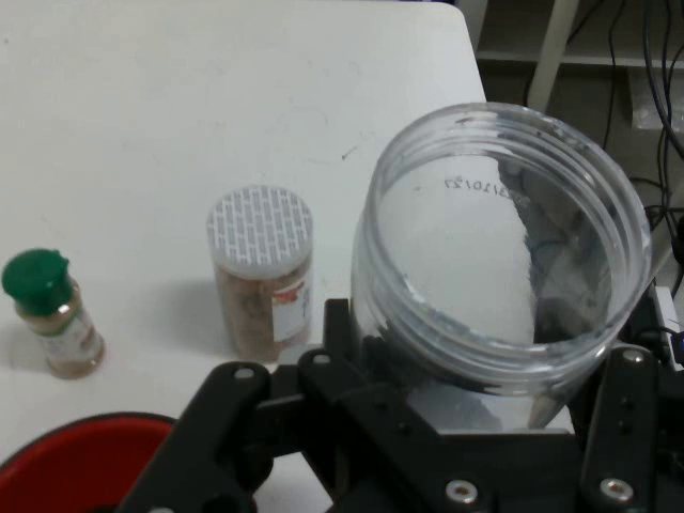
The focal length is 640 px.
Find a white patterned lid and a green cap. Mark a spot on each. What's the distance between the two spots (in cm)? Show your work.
White patterned lid: pixel (262, 268), depth ≈ 37.3 cm
Green cap: pixel (48, 310), depth ≈ 38.9 cm
Offset across the image ≈ 13.1 cm
Depth offset = 38.9 - 37.3 = 1.6 cm
Distance = sqrt(offset across the image^2 + depth offset^2) = sqrt(13.1^2 + 1.6^2) = 13.2 cm
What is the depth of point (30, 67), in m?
0.660
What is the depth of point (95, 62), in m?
0.668
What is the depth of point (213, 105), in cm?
63.5
